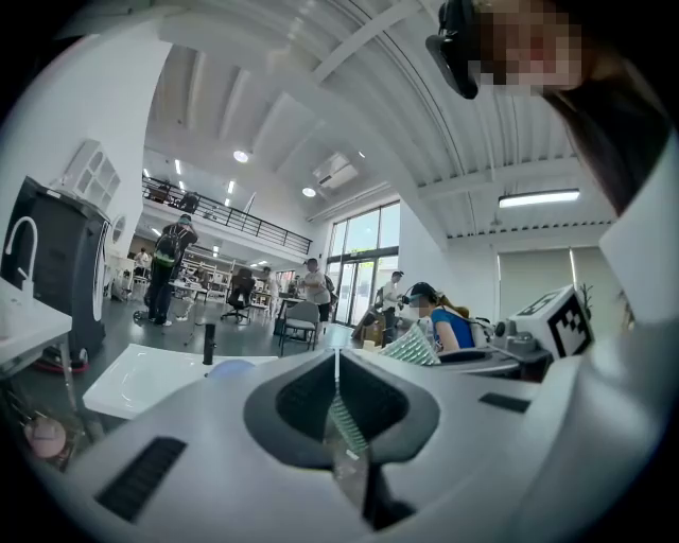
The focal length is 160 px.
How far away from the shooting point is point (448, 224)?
104.57 inches

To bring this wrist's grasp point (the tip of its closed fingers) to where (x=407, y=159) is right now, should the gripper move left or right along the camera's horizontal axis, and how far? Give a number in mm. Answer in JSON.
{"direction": "right", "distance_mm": 840}

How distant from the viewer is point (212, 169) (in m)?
4.600

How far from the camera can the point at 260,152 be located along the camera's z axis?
4.738 metres

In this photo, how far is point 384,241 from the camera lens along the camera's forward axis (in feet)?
16.080

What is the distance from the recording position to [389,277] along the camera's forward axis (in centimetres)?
453.1

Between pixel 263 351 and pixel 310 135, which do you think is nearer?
pixel 263 351

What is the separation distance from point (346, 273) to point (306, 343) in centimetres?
341.4

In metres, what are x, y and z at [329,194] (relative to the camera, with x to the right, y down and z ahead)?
(-0.306, -3.135, 6.244)

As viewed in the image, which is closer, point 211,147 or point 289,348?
point 289,348

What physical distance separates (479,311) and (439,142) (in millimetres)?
2982

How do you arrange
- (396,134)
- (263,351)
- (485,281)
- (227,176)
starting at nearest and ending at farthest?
(396,134), (263,351), (485,281), (227,176)

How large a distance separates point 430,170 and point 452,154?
1.176ft

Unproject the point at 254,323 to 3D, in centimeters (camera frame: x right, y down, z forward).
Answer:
(-182.3, 119.0, 320.2)

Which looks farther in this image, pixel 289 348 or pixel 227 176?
pixel 227 176

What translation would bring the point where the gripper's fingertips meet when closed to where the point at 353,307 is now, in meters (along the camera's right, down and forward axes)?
(0.554, 1.172, 5.090)

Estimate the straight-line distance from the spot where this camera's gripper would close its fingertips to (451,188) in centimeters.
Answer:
236.7

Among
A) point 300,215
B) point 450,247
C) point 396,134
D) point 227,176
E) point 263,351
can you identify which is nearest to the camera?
point 396,134

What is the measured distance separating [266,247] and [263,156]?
353.9 cm

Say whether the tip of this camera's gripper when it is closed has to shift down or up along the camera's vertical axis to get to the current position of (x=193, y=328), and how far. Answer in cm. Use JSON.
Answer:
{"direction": "down", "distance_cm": 81.5}

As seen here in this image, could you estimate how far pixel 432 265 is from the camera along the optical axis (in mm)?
3364

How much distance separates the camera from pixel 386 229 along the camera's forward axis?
492.9 centimetres

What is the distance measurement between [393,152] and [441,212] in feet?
4.921

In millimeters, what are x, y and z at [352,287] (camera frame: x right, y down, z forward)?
(540, 605, 5376)

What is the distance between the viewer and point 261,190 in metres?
5.954

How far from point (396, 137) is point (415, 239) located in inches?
113.14

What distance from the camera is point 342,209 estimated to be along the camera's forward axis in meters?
6.085
